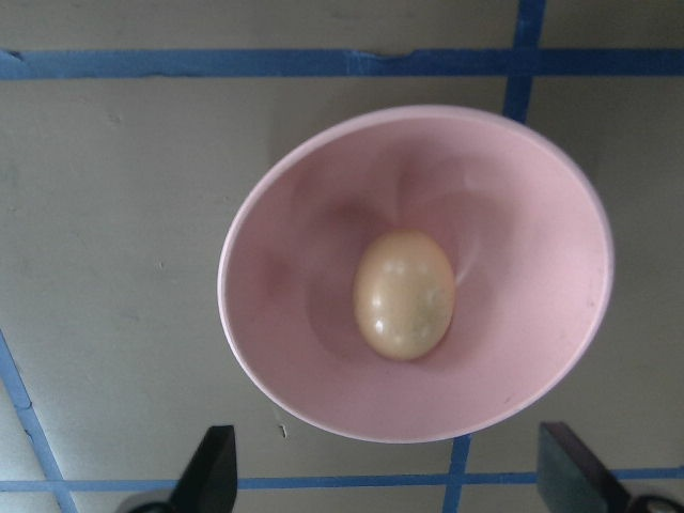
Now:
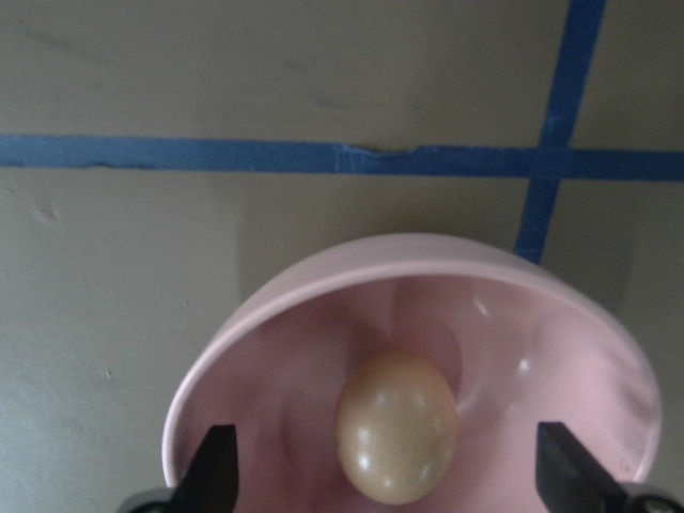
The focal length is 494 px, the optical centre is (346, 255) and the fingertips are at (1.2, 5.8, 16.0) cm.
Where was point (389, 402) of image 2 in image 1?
[396, 270]
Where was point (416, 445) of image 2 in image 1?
[419, 307]
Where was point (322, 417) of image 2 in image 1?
[341, 299]
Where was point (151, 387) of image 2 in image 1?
[196, 278]
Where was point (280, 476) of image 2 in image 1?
[308, 342]
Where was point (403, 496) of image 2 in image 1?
[409, 353]
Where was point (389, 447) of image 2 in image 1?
[396, 308]
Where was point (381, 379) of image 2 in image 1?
[388, 251]
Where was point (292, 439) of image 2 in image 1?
[316, 316]
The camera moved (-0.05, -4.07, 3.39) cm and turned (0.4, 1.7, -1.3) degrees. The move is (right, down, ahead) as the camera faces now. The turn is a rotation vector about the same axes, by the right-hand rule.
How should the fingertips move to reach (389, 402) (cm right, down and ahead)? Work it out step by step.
Match in image 1: (396, 270)
Lens distortion: small
Corrected for the turn = (396, 270) rotated by (-0.4, -1.7, 1.3) degrees = (381, 274)
Disparity in y = 274 - 402 = -128 px
Pixels from centre = 274 - 255 = 19 px
Depth = (focal length * move down - pixels from centre * move ahead) / disparity = (494 * (-4.07) - 19 * 3.39) / (-128) = (-2010.58 - 64.41) / (-128) = -2074.99 / (-128) = 16.2 cm
Right of the camera = (x - centre x) * depth / focal length = (389 - 346) * 16.2 / 494 = 1.4 cm
Down from the camera = (y - centre y) * depth / focal length = (402 - 255) * 16.2 / 494 = 4.8 cm
Offset = (right, down, depth) - fingertips = (1.4, 4.8, 16.2) - (1.2, 5.8, 16.0) = (0.2, -1.0, 0.2) cm
Between the fingers? yes
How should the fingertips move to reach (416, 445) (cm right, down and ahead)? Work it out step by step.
Match in image 1: (419, 307)
Lens distortion: small
Corrected for the turn = (419, 307) rotated by (-0.4, -1.7, 1.3) degrees = (403, 312)
Disparity in y = 312 - 445 = -133 px
Pixels from centre = 312 - 255 = 57 px
Depth = (focal length * move down - pixels from centre * move ahead) / disparity = (494 * (-4.07) - 57 * 3.39) / (-133) = (-2010.58 - 193.23) / (-133) = -2203.81 / (-133) = 16.6 cm
Right of the camera = (x - centre x) * depth / focal length = (416 - 346) * 16.6 / 494 = 2.4 cm
Down from the camera = (y - centre y) * depth / focal length = (445 - 255) * 16.6 / 494 = 6.4 cm
Offset = (right, down, depth) - fingertips = (2.4, 6.4, 16.6) - (1.2, 5.8, 16.0) = (1.2, 0.6, 0.6) cm
Between the fingers? yes
